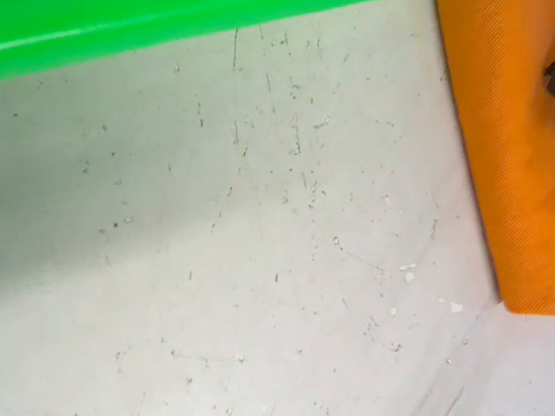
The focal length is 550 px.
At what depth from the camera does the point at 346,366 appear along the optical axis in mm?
246

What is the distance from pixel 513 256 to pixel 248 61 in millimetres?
170

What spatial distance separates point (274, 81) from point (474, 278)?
148 mm

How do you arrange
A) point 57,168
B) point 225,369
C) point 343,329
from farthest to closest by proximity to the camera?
point 343,329
point 225,369
point 57,168

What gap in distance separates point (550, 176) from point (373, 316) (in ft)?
0.409

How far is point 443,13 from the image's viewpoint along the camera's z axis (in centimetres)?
29.0

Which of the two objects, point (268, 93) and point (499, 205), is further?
point (499, 205)

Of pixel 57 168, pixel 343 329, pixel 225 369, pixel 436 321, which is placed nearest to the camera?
pixel 57 168

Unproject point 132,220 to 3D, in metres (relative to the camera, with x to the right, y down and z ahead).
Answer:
(-0.053, 0.004, 0.197)

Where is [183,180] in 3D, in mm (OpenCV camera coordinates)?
(-36, -10, 208)

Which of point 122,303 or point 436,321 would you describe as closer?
point 122,303

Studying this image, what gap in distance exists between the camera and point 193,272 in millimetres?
209

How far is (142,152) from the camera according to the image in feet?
0.658

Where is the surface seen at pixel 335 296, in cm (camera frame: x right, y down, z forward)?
(2.4, 3.6, 24.5)

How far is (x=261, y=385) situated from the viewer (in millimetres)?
222

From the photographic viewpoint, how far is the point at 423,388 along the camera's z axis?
27.1cm

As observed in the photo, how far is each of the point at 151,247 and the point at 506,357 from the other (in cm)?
20.9

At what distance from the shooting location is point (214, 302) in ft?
0.697

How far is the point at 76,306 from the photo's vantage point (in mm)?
184

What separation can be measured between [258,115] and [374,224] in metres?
0.075

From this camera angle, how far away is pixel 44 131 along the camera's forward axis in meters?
0.182

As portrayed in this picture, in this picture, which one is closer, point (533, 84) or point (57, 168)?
point (57, 168)

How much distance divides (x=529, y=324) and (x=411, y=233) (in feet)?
0.341
